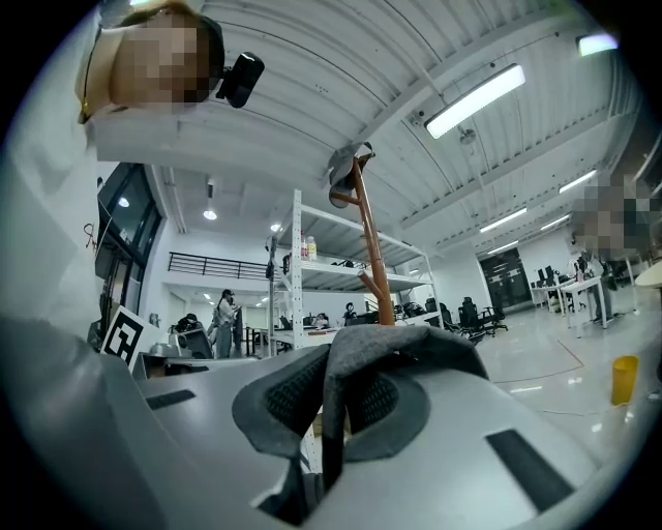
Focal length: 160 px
So how far is pixel (226,239) from pixel (258,183)? Use m. Format: JSON
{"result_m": 4.85}

Pixel (323,157) to pixel (464,210), how far? Use m. Format: JSON
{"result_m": 3.11}

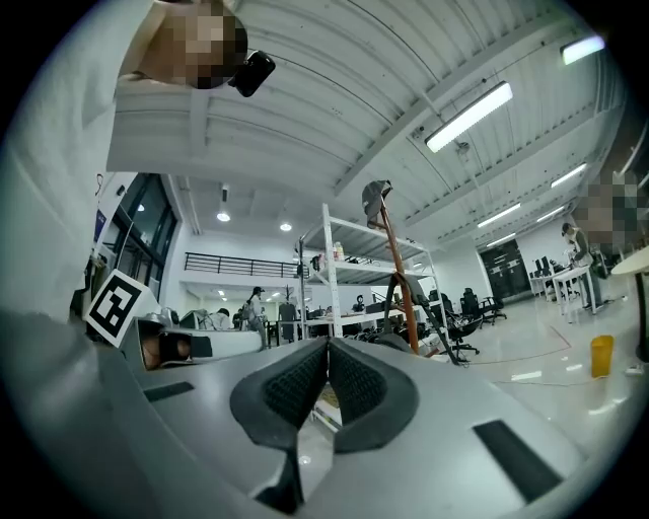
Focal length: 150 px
So how far is pixel (363,178) from pixel (226,302)? Use m. Format: JSON
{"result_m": 7.09}

Pixel (230,158) to pixel (207,266), how far? Use m. Format: JSON
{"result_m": 5.60}

